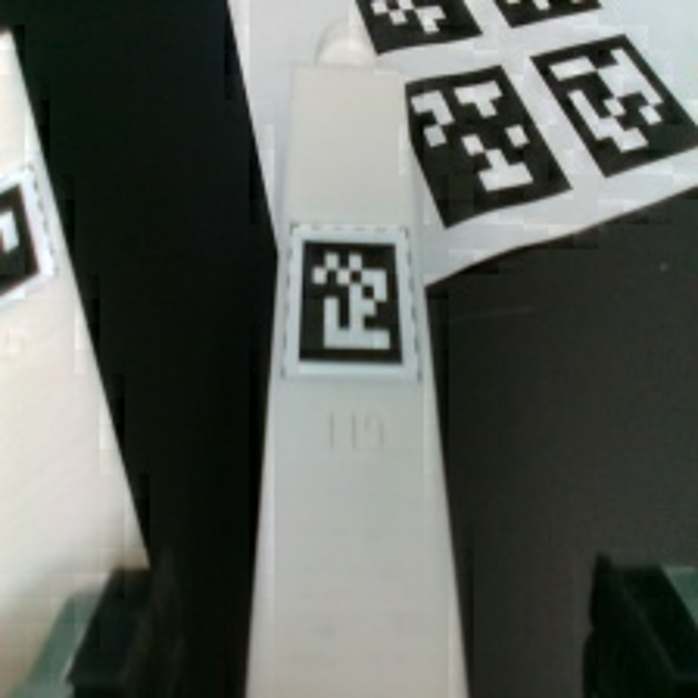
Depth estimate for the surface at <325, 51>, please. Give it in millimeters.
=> 148 millimeters.
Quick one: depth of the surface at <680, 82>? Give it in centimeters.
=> 19.9 centimeters.
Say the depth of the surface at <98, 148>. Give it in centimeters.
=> 16.9 centimeters.
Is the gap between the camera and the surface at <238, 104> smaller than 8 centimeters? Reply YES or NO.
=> NO.
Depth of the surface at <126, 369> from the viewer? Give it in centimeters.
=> 13.0 centimeters.
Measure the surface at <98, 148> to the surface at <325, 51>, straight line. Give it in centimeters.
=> 8.2 centimeters.
